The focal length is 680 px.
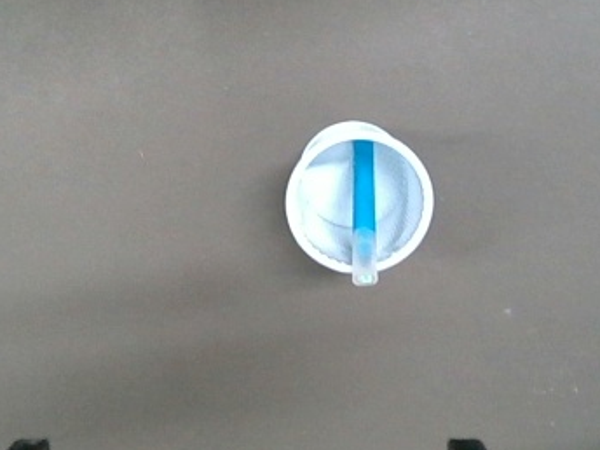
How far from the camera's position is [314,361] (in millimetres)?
552

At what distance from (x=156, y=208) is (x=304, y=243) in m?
0.150

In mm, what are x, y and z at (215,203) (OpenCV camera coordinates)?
(-67, -17, 528)

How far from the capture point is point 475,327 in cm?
53.8

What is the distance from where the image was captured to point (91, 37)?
506 mm

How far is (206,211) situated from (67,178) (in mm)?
115

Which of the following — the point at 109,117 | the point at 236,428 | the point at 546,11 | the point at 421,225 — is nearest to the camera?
the point at 421,225

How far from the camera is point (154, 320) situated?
0.552m

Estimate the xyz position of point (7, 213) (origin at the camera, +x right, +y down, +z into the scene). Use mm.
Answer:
(-237, -9, 539)

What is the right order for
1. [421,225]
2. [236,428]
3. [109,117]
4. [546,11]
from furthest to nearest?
1. [236,428]
2. [109,117]
3. [546,11]
4. [421,225]

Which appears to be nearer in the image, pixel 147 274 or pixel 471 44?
pixel 471 44

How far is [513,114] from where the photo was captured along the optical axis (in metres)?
0.502

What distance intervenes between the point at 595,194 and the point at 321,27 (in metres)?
0.240

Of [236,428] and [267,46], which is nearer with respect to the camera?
[267,46]

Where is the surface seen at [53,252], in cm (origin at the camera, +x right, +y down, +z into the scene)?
(-20.1, 2.2, 54.4)

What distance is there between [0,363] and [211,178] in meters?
0.248

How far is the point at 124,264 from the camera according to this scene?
542 millimetres

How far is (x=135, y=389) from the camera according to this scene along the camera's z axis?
566 mm

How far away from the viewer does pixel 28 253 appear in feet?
1.789

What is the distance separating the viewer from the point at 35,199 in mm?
535

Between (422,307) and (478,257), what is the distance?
0.059 meters

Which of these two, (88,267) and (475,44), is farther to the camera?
(88,267)

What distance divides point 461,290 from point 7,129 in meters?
0.378
